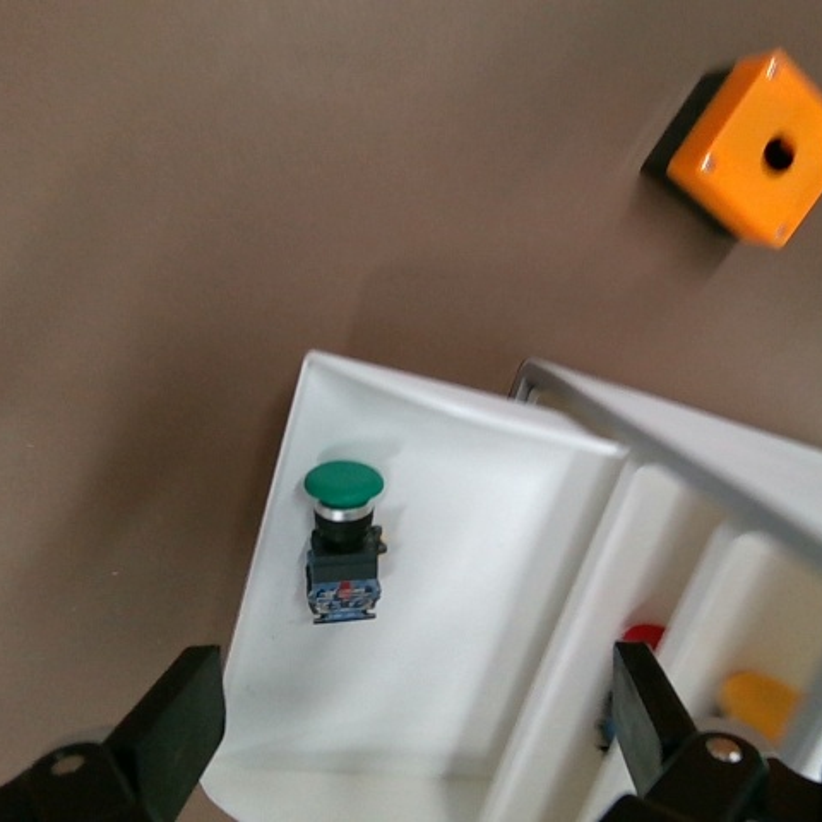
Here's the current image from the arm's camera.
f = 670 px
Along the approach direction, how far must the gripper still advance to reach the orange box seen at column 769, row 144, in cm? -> 22.8cm.
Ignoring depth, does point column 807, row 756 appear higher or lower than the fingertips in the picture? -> Lower.
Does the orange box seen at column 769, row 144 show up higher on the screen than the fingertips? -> Yes.
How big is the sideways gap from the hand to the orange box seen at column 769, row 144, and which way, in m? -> 0.186m right.
